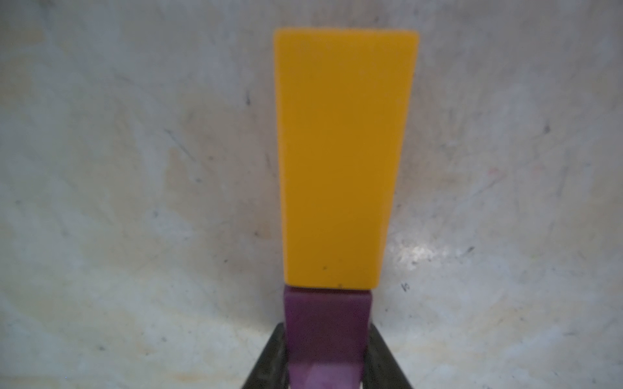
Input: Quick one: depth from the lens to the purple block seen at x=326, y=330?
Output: About 0.072 m from the camera.
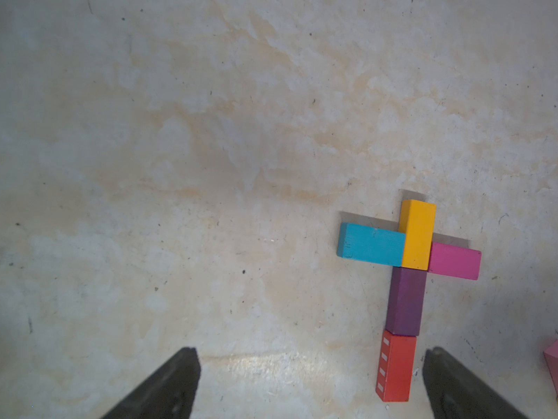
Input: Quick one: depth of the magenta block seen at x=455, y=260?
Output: About 0.210 m from the camera.
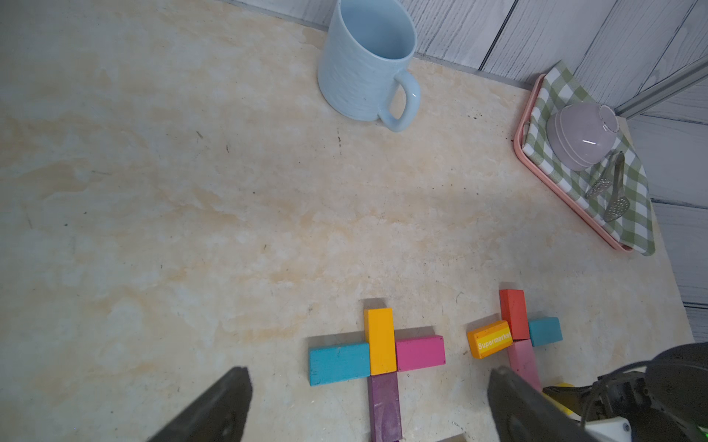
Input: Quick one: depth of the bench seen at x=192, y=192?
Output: About 0.241 m from the camera.
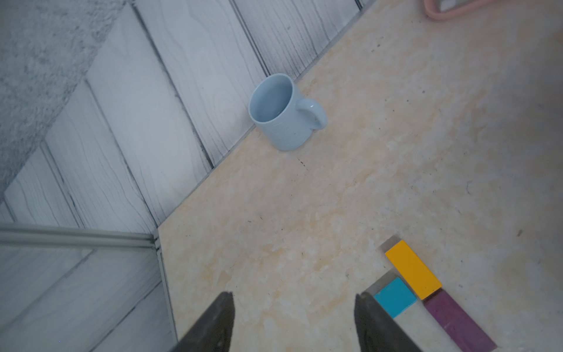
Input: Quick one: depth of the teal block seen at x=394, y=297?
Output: About 0.236 m from the camera.
